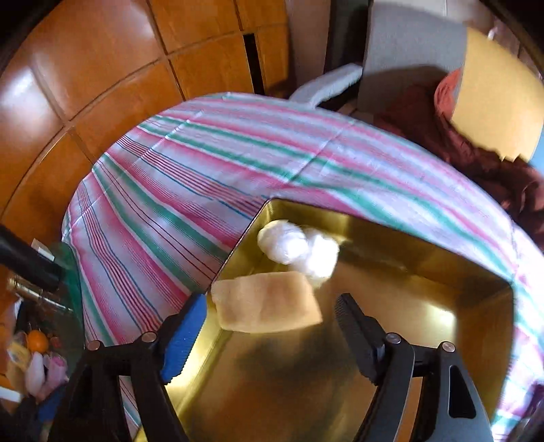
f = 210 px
[request] the move from the yellow sponge at x=259, y=303 to the gold tray at x=289, y=386 in camera left/right, up/down, forward/back? In inches, please.
[reply] 0.9 in right, 3.2 in down, 0.4 in forward
[request] Is the white ball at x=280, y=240 wider than 0.59 in in width? (Y/N)
[reply] Y
[request] When the gold tray at x=289, y=386 is moved to the white ball, is the motion up or down in the image?
[reply] Up
